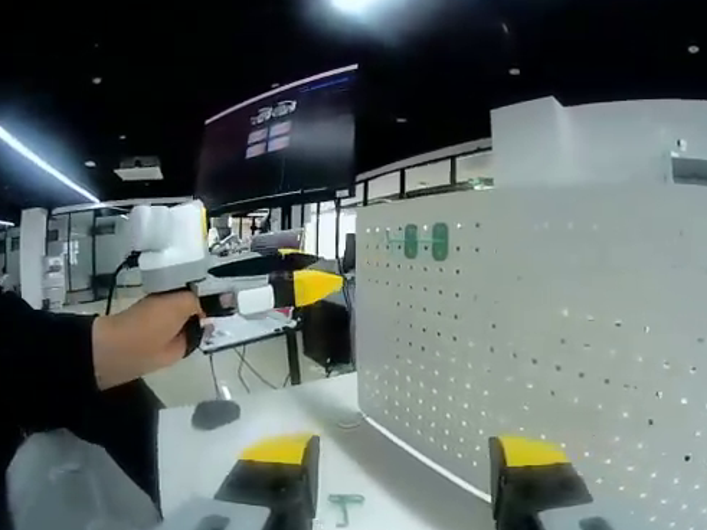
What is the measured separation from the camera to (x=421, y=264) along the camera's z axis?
37.3 centimetres

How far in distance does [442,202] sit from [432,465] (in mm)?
359

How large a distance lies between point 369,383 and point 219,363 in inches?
95.80

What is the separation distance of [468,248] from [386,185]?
4.844m

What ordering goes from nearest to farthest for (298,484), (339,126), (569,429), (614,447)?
(298,484), (614,447), (569,429), (339,126)

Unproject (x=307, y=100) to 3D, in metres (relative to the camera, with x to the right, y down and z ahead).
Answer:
(-0.131, -0.425, 0.700)

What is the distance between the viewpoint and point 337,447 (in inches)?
16.46

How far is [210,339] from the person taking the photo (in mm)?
654

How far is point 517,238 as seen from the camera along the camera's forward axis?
0.258 m

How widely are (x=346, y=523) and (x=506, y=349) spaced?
0.271m

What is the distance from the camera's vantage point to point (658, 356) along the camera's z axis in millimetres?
135

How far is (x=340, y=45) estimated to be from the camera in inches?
83.75

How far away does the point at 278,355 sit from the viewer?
2.861 meters

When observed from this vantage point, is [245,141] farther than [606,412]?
Yes

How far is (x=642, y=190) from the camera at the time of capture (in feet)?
0.493

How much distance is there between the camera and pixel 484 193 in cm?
28.9

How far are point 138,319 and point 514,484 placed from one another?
0.930 ft

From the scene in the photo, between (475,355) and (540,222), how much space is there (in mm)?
157

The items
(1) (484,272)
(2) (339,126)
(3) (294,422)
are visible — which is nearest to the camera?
(1) (484,272)

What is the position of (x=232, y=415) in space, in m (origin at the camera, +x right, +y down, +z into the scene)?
(-0.236, 0.270, 0.487)

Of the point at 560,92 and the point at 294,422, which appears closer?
the point at 294,422

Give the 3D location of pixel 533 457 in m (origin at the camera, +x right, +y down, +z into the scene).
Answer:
(0.057, 0.063, 0.072)

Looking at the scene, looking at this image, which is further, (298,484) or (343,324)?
(343,324)
